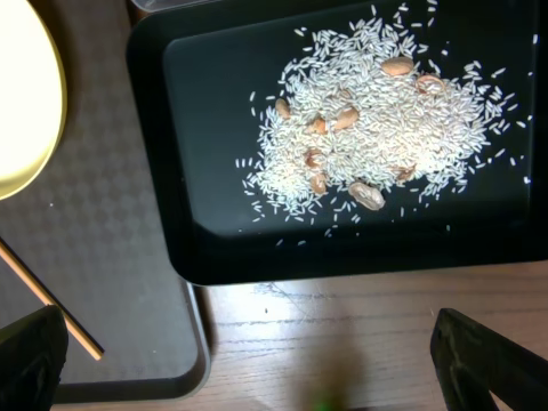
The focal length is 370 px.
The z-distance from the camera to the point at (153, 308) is thirteen inches.
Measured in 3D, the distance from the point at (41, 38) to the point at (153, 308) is nine inches.
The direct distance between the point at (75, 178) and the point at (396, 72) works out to ten inches.
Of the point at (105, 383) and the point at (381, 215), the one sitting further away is the point at (105, 383).
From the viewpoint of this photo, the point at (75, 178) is twelve inches away.
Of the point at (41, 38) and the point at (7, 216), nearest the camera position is the point at (41, 38).
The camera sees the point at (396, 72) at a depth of ten inches.
